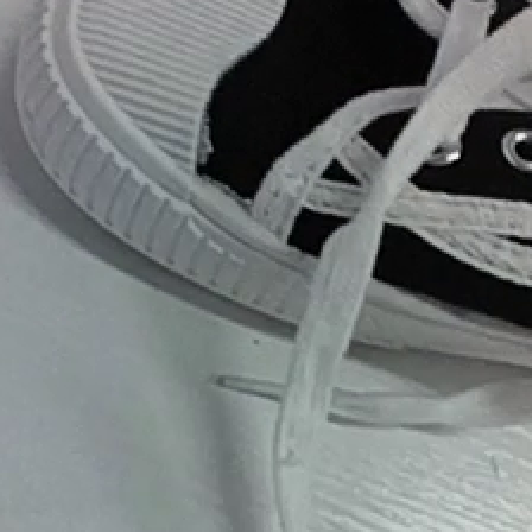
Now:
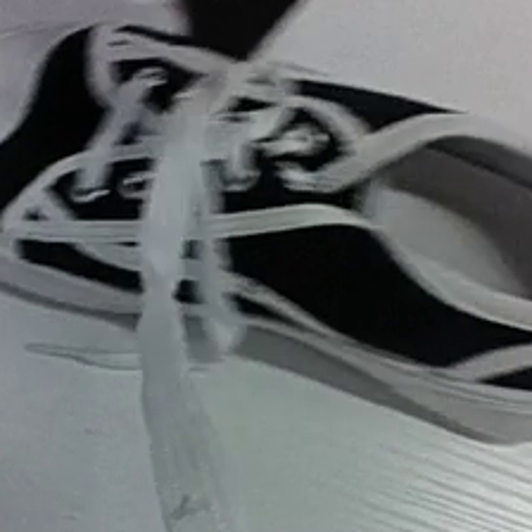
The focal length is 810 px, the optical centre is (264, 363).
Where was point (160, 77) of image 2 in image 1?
[489, 3]
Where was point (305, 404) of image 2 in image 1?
out of view
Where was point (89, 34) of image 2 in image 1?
out of view
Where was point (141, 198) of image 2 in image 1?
out of view
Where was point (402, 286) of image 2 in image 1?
out of view
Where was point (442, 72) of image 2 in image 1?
out of view
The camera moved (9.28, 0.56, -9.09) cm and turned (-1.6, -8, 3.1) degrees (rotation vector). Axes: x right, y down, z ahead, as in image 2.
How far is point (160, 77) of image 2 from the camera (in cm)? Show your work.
In image 1: (489, 3)
Lens distortion: too large to triangulate
Depth ~ 22.9 cm
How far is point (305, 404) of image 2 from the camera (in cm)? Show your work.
In image 1: out of view, so can't triangulate
Depth ~ 25.4 cm
